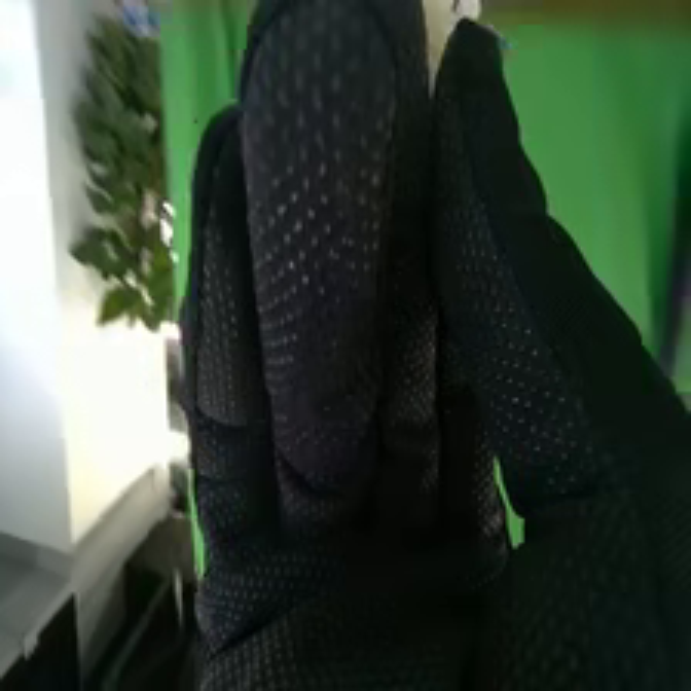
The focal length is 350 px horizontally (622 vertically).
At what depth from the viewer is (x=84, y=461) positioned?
2.531m

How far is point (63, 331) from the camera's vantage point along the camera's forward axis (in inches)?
90.14

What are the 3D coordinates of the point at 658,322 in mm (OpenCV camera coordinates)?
(286, -11, 319)

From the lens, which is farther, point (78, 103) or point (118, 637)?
point (118, 637)

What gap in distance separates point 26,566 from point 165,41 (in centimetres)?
265.7

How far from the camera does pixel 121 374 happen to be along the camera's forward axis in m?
2.733

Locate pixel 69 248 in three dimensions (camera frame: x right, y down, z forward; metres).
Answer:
(-1.835, -0.350, 2.266)

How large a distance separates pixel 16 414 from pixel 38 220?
0.791m

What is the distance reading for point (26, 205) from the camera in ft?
7.119

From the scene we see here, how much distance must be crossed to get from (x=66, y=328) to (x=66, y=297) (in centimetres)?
11.8

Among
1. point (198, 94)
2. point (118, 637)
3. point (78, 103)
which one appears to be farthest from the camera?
point (118, 637)

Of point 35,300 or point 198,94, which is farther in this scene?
point 35,300

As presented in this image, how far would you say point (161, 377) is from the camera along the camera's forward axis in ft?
10.176

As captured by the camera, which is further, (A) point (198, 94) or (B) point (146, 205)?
(B) point (146, 205)

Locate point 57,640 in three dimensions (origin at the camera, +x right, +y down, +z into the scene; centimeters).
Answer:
(-200.2, 114.6, 237.2)

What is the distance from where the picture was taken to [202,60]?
1.149 metres

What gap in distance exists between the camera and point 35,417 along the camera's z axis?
2359 millimetres

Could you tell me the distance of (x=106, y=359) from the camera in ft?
8.540

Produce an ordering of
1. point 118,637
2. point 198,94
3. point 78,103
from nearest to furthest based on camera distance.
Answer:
point 198,94 < point 78,103 < point 118,637

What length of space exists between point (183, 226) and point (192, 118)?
0.689ft

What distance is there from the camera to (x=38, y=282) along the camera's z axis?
7.333 ft

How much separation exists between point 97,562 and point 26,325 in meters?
1.107

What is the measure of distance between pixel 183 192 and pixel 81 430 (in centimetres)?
197.2
